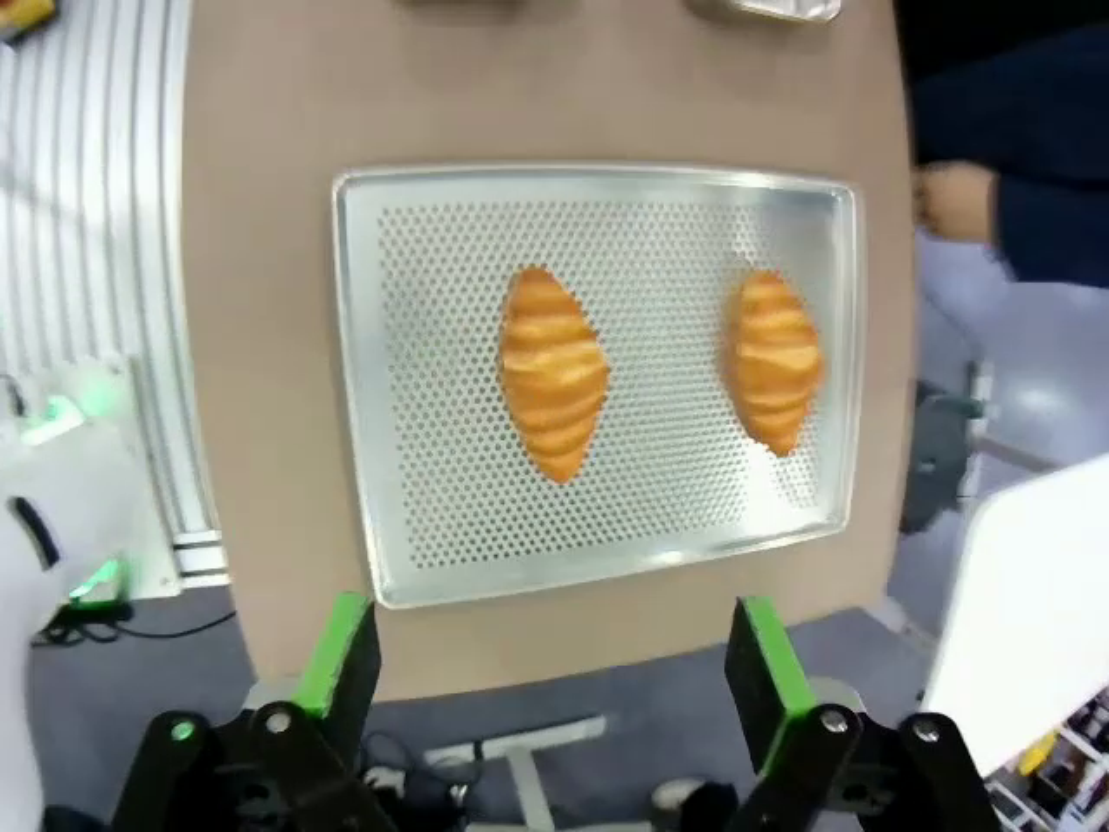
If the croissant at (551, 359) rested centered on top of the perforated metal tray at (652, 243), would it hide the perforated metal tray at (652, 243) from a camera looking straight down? No.
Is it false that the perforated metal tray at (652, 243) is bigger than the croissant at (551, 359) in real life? No.
